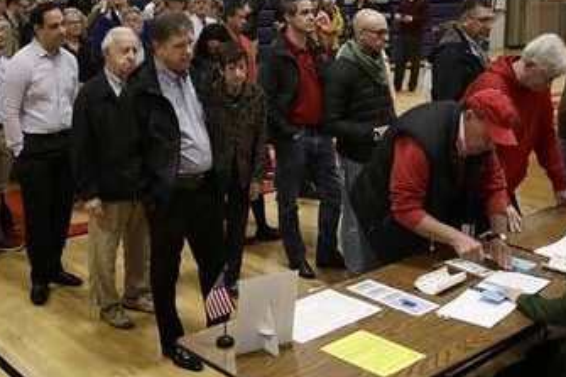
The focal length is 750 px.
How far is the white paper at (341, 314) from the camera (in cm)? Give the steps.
Edges: (293, 340), (378, 306)
Actual span ≈ 27.4 cm
Apparent span = √((378 - 293)² + (340 - 306)²) = 92 px
Depth = focal length · actual span / apparent span = 750 · 27.4 / 92 = 223.4 cm
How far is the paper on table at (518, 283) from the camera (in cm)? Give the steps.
Edges: (484, 278), (546, 286)
Actual span ≈ 20.6 cm
Apparent span = √((546 - 484)² + (286 - 278)²) = 63 px
Depth = focal length · actual span / apparent span = 750 · 20.6 / 63 = 245.2 cm
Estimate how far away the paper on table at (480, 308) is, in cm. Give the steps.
Edges: (435, 312), (515, 306)
Actual span ≈ 24.0 cm
Apparent span = √((515 - 435)² + (312 - 306)²) = 80 px
Depth = focal length · actual span / apparent span = 750 · 24.0 / 80 = 225.0 cm
